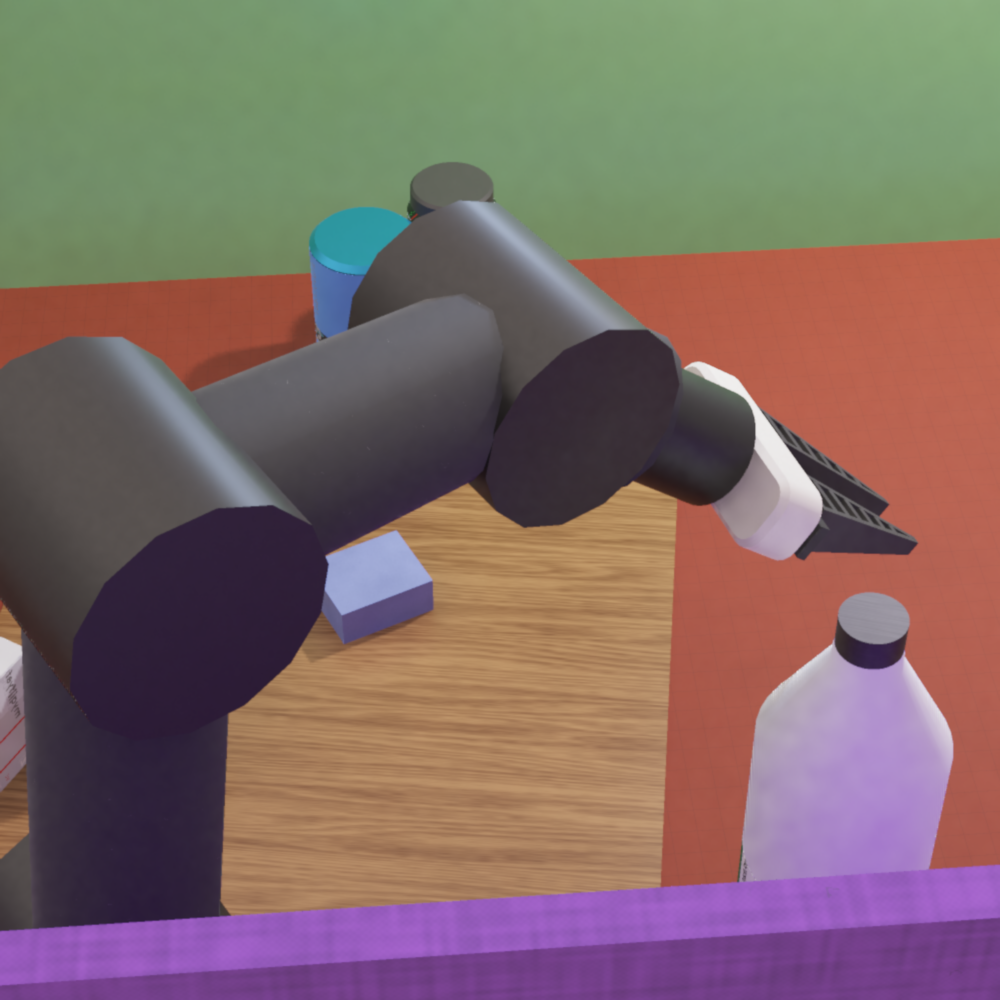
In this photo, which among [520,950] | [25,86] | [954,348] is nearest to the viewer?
[520,950]

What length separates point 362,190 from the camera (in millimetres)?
1727

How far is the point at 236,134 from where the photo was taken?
5.517ft

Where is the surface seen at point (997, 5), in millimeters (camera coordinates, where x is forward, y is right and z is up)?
(1656, 380, 378)

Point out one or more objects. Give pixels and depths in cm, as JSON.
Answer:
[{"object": "block", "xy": [375, 587], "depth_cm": 132.5}]

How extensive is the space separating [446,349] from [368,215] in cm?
58.6

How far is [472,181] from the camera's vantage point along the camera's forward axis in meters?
1.49

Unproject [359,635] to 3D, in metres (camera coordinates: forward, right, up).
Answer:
(1.327, -0.086, -0.083)

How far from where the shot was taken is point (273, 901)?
3.893ft

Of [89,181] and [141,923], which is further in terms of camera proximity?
[89,181]

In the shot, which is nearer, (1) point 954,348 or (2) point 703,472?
(2) point 703,472

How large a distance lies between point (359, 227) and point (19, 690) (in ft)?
1.35

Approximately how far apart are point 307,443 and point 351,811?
0.46 m

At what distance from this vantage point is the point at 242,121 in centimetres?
167.4

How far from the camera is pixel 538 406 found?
3.002 feet

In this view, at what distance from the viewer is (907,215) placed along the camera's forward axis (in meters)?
1.79

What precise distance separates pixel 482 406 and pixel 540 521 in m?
0.08

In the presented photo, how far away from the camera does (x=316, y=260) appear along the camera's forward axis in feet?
4.71
